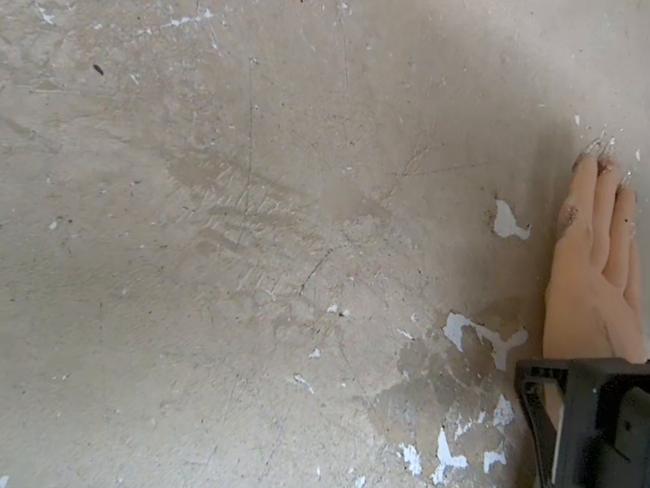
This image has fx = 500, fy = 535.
Depth estimate for the spot at pixel <342, 312>, please. Measure in m. -> 0.23
Depth estimate for the spot at pixel <409, 40>, please. Measure in m. -> 0.28
Depth estimate for the spot at pixel <479, 480>, please. Measure in m. -> 0.25
Depth estimate for the spot at pixel <515, 179>, please. Measure in m. -> 0.30
Depth estimate for the spot at pixel <573, 153>, please. Measure in m. -> 0.34
